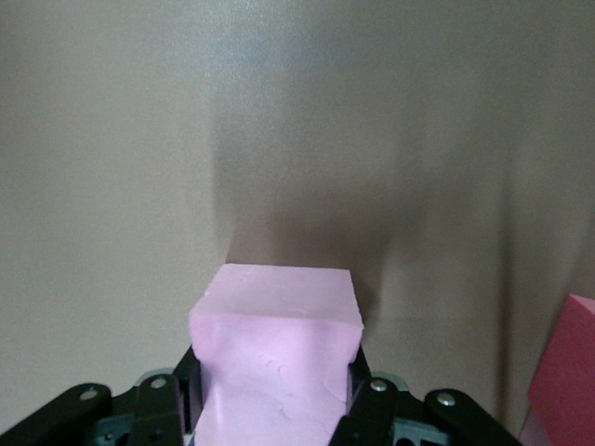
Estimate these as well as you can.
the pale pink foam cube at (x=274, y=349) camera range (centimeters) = 12.8
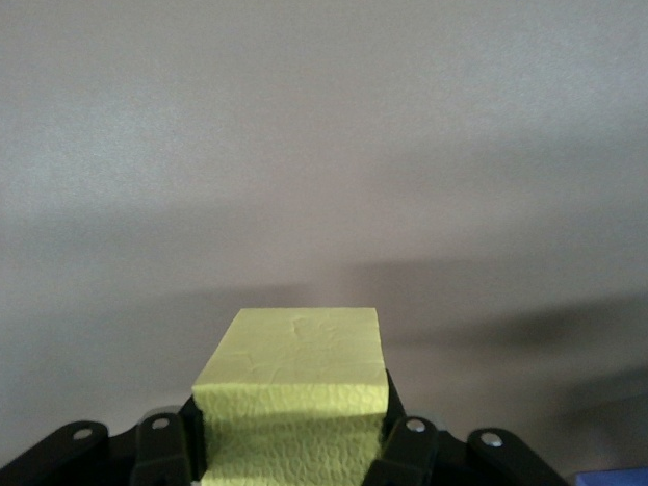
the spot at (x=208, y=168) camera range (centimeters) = 25.6
